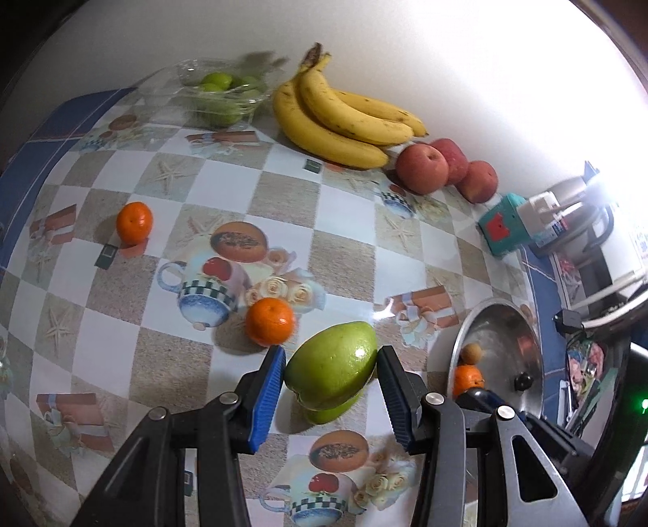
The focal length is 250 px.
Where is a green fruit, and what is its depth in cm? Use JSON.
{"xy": [331, 365], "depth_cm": 10.5}
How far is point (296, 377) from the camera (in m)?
0.11
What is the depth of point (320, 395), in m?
0.10
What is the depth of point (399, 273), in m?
0.25
